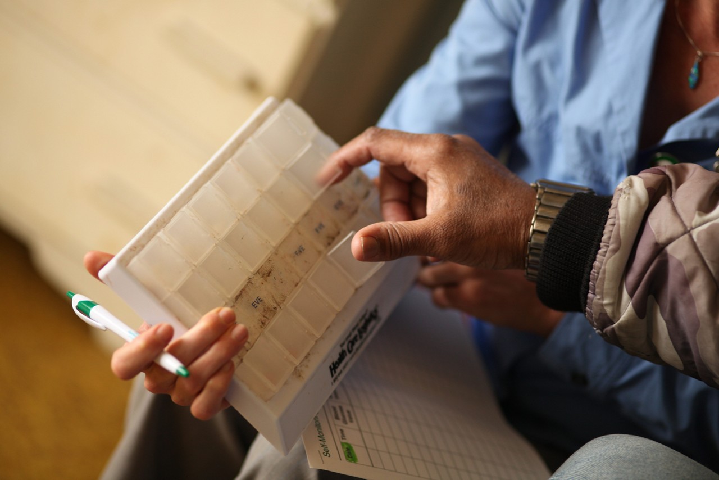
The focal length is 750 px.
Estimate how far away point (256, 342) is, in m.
0.507
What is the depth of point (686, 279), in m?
0.478
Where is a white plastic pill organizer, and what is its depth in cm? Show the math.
Location: (269, 267)
Edges: (238, 132), (295, 440)
Apparent size = sqrt((295 - 238)**2 + (440 - 132)**2) = 313 px
Actual size ~ 22.2 cm
Depth = focal length * actual size / apparent size = 750 * 22.2 / 313 = 53.2 cm
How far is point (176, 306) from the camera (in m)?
0.490
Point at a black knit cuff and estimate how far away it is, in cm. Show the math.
Location: (572, 252)
Edges: (554, 308), (590, 194)
Apparent size = sqrt((590 - 554)**2 + (308 - 194)**2) = 120 px
Actual size ~ 8.4 cm
Depth = focal length * actual size / apparent size = 750 * 8.4 / 120 = 52.5 cm
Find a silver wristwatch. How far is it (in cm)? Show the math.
Location: (546, 218)
Edges: (524, 275), (560, 182)
Apparent size = sqrt((560 - 524)**2 + (275 - 182)**2) = 100 px
Actual size ~ 7.3 cm
Depth = focal length * actual size / apparent size = 750 * 7.3 / 100 = 54.8 cm
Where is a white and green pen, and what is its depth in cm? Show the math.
Location: (119, 329)
Edges: (67, 295), (189, 375)
Apparent size = sqrt((189 - 67)**2 + (375 - 295)**2) = 146 px
Actual size ~ 9.4 cm
Depth = focal length * actual size / apparent size = 750 * 9.4 / 146 = 48.3 cm
